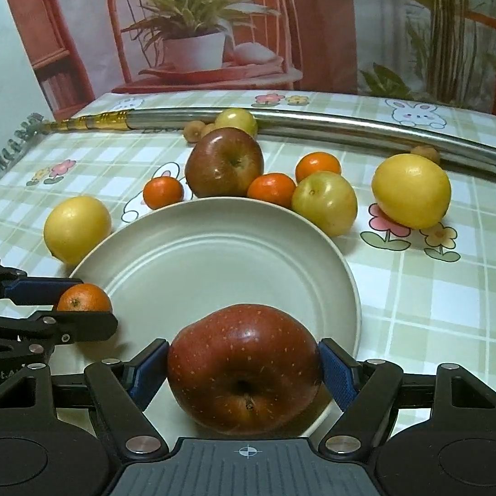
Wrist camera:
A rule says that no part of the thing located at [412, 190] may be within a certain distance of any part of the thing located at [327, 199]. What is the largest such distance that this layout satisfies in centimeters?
2.0

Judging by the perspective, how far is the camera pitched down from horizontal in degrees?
46

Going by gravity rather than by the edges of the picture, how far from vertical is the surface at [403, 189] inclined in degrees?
40

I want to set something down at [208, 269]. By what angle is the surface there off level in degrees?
4

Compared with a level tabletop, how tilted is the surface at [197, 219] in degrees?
47

